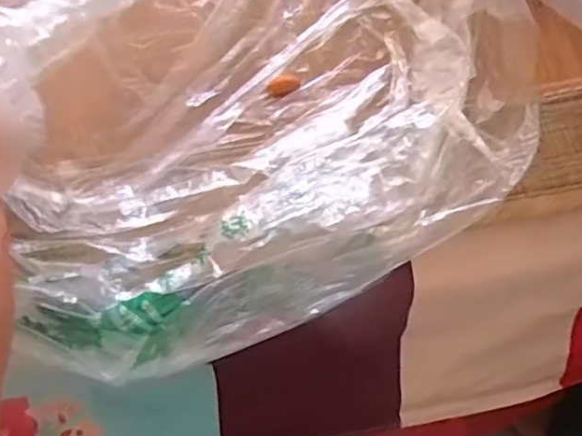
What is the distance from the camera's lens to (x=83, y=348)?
0.26m

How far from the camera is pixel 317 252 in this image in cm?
27.2

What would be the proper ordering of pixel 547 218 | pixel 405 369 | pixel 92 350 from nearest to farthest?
pixel 92 350
pixel 547 218
pixel 405 369

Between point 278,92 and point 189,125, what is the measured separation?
0.151 ft

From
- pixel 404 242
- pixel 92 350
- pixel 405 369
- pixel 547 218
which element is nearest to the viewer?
pixel 92 350

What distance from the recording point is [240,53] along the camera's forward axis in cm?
31.3

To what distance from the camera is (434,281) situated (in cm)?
32.6

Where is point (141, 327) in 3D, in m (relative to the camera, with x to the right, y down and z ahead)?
(-0.060, 0.044, 0.253)

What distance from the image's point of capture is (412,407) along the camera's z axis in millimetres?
387

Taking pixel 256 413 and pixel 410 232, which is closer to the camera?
pixel 410 232

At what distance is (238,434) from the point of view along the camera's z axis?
38.9 centimetres

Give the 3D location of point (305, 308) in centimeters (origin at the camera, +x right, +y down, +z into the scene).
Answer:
(0.6, 3.9, 26.9)

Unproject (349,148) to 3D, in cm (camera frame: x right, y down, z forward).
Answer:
(2.8, -3.2, 28.6)

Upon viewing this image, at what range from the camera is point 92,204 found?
281mm

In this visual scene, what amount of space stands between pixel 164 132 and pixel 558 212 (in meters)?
0.20

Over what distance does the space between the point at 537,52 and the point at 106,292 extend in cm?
23.7

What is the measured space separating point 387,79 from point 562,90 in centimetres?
9.1

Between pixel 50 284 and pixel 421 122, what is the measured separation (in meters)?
0.17

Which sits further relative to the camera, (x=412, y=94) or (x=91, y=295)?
(x=412, y=94)

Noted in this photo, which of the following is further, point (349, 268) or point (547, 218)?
point (547, 218)

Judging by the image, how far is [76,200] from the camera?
0.924 feet

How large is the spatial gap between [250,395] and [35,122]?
20.7 centimetres

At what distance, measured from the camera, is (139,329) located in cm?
25.3
